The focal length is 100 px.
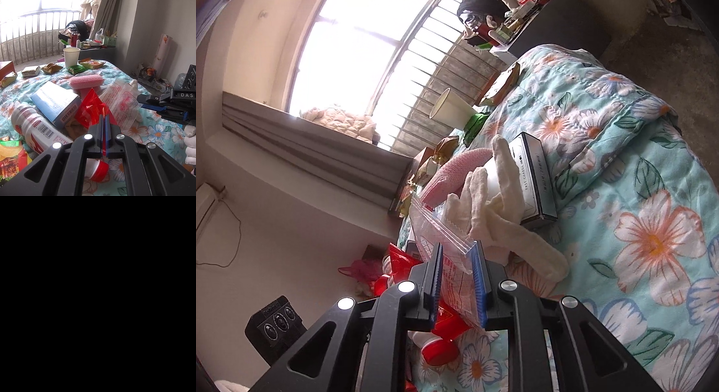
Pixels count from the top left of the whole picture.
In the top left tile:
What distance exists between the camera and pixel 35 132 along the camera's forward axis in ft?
0.421

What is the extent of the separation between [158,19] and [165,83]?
1117 mm

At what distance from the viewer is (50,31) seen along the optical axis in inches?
63.26

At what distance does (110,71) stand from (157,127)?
0.927 ft

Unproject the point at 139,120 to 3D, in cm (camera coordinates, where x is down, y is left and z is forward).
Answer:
(6.0, -10.8, 24.4)

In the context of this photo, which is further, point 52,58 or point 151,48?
point 52,58

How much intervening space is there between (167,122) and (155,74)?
127.8 cm

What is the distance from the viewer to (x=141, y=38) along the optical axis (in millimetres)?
1202

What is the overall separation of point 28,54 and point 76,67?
6.770 ft

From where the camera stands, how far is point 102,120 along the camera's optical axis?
0.109 m

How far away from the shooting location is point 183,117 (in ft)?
0.481

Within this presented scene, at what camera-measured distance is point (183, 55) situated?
3.240 ft

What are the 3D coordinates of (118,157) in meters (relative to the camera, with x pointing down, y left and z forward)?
(0.048, -0.016, 0.069)

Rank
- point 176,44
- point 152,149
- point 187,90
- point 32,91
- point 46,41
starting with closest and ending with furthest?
point 152,149 < point 187,90 < point 32,91 < point 176,44 < point 46,41

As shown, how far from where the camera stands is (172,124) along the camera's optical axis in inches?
9.13

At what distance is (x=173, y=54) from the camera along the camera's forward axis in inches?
44.29

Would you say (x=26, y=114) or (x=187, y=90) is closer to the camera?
(x=187, y=90)
